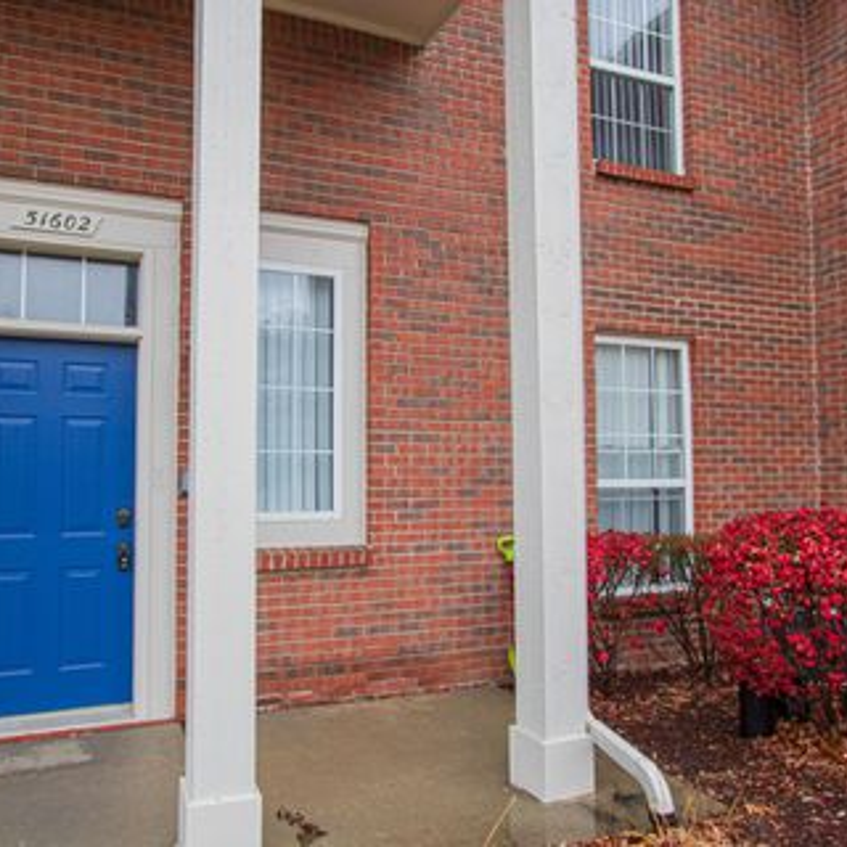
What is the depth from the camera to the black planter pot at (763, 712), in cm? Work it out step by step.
Edge pixels: (744, 685), (744, 737)
Actual span across the line of sight ≈ 27.9 cm
Apparent span = 737 - 685 = 52 px
Focal length ≈ 800 px
Depth = focal length · actual span / apparent span = 800 · 27.9 / 52 = 429.2 cm
